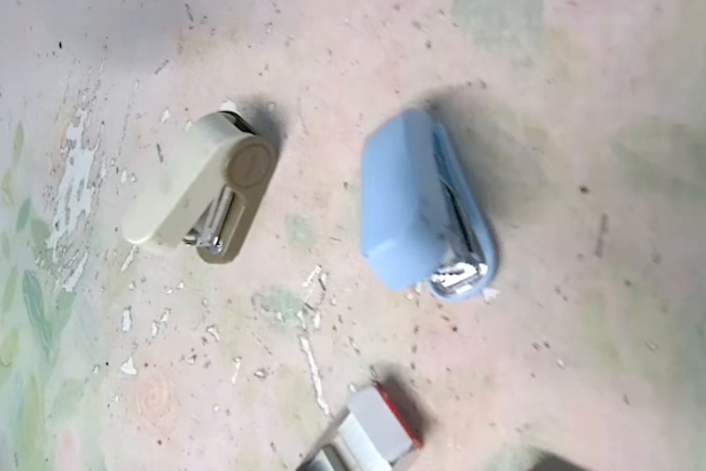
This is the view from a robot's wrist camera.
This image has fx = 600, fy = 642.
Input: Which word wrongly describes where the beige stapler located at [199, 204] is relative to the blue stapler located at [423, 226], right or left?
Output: Right.
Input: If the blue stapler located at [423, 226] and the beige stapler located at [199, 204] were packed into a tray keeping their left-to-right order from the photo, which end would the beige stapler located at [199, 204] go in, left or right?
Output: Left.
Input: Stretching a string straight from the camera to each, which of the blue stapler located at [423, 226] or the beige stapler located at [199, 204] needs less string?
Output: The blue stapler.
